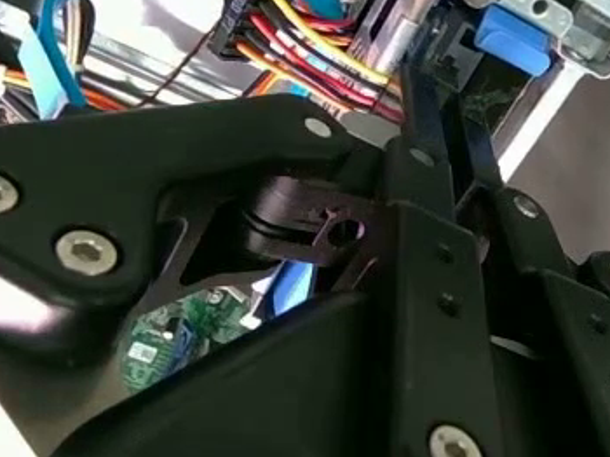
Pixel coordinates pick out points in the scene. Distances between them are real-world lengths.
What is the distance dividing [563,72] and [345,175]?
0.07 metres

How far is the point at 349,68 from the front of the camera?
153 mm

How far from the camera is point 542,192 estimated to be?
0.27m

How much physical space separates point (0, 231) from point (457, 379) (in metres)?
0.05

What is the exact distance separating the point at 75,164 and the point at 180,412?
0.108 feet

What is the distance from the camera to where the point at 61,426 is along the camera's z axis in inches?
2.78

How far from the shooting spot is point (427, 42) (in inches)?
6.16

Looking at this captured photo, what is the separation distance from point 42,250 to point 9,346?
10 mm

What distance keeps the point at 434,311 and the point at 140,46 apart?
0.869ft

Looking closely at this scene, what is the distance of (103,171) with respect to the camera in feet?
0.28

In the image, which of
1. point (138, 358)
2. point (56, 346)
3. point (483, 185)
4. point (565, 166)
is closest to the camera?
point (56, 346)

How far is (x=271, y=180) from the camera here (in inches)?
4.21

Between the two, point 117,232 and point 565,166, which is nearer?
point 117,232

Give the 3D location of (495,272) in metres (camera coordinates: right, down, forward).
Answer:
(0.031, 0.007, 0.110)

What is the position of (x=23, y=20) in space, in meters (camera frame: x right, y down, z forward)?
(-0.118, -0.088, 0.295)

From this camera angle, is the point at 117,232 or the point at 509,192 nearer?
the point at 117,232

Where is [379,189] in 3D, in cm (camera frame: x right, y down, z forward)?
(1.2, -0.7, 11.4)

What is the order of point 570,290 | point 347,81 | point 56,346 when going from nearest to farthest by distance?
point 56,346, point 570,290, point 347,81

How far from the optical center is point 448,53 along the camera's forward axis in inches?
6.08

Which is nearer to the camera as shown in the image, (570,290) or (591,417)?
(591,417)

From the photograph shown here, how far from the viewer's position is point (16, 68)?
21.4 cm

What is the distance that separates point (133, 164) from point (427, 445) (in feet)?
0.16

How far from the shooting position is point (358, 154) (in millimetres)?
121
